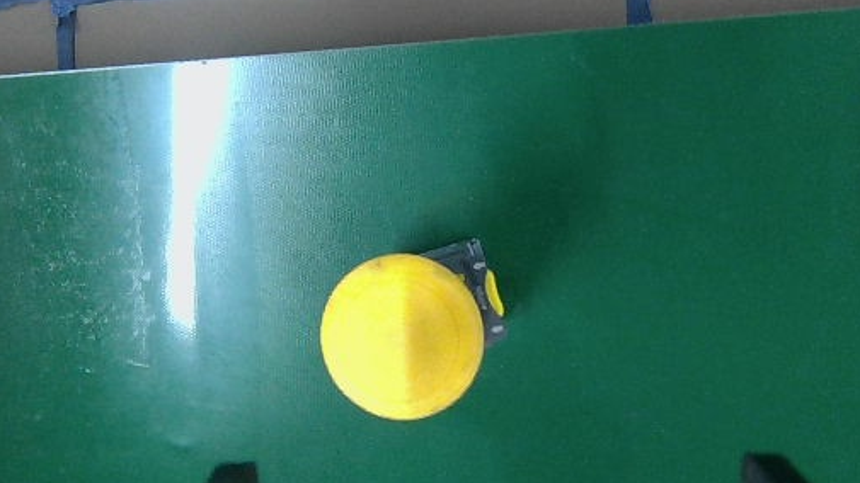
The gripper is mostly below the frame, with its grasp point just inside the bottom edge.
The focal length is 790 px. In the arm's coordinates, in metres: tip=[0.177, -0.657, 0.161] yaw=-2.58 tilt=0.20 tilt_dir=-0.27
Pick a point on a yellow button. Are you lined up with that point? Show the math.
Yellow button: at (401, 339)
Going straight down, the gripper lands at: (514, 379)
Offset right in the image ≈ -0.026 m
Offset up in the image ≈ 0.022 m
Image right, in the arm's axes = (cos(yaw), sin(yaw)) = (cos(-2.58), sin(-2.58)) = (-0.846, -0.533)
Image up, in the arm's axes = (-sin(yaw), cos(yaw)) = (0.533, -0.846)
Move = offset right × image right + offset up × image up = -0.026 × (-0.846, -0.533) + 0.022 × (0.533, -0.846) = (0.034, -0.005) m
Goal = tip + move = (0.177, -0.657) + (0.034, -0.005) = (0.211, -0.662) m
Length of the move = √(0.034² + (-0.005)²) = 0.034 m
Lined up (within 0.02 m)? 0.034 ≥ 0.02, so no
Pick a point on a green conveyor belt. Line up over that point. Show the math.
Green conveyor belt: at (722, 211)
Going straight down, the gripper lands at: (514, 379)
Offset right in the image ≈ 0.065 m
Offset up in the image ≈ 0.053 m
Image right, in the arm's axes = (cos(yaw), sin(yaw)) = (cos(-2.58), sin(-2.58)) = (-0.846, -0.533)
Image up, in the arm's axes = (-sin(yaw), cos(yaw)) = (0.533, -0.846)
Move = offset right × image right + offset up × image up = 0.065 × (-0.846, -0.533) + 0.053 × (0.533, -0.846) = (-0.027, -0.079) m
Goal = tip + move = (0.177, -0.657) + (-0.027, -0.079) = (0.150, -0.736) m
Length of the move = √((-0.027)² + (-0.079)²) = 0.083 m
Already lined up (within 0.02 m)? 0.083 ≥ 0.02, so no
